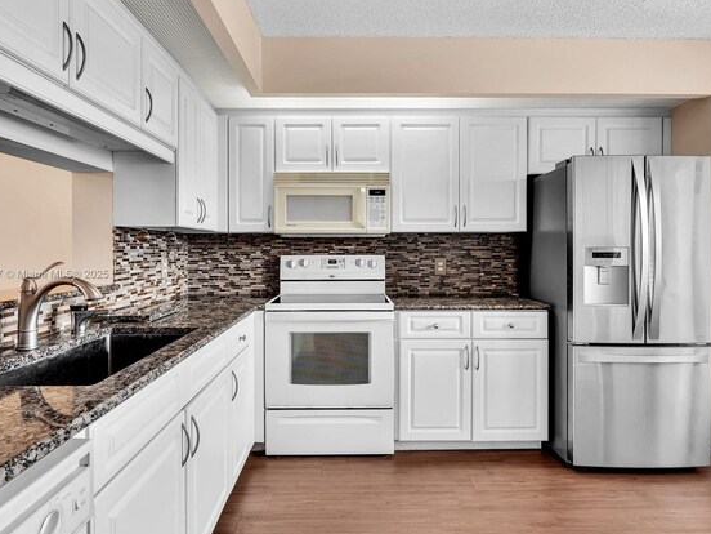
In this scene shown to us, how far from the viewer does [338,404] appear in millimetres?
3143

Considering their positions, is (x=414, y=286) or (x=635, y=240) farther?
(x=414, y=286)

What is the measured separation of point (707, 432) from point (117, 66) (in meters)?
3.36

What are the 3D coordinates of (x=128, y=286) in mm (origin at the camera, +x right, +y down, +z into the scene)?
(-1198, 105, 2856)

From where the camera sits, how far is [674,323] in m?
2.95

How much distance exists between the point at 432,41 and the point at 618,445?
8.23 ft

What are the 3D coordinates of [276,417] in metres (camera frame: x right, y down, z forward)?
(-0.46, 0.87, 3.15)

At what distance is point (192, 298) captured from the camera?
3.64 m

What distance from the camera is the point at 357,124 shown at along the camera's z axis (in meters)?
3.49

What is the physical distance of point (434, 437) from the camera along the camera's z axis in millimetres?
3226

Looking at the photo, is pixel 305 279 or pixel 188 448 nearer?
pixel 188 448

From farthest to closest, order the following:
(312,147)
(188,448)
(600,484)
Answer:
1. (312,147)
2. (600,484)
3. (188,448)

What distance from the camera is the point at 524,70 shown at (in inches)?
127

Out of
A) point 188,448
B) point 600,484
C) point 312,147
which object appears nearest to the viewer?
point 188,448

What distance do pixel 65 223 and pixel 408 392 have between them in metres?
2.03

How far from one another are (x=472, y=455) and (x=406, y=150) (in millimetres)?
1928

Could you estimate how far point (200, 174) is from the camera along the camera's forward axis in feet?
10.2

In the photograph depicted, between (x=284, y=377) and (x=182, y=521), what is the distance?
1.49 metres

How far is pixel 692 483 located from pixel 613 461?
0.38 metres

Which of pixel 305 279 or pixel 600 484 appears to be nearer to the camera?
pixel 600 484

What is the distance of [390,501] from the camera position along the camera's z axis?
258 cm

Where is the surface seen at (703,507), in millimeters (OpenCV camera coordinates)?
(1641, 1132, 2539)

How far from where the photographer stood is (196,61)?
261cm
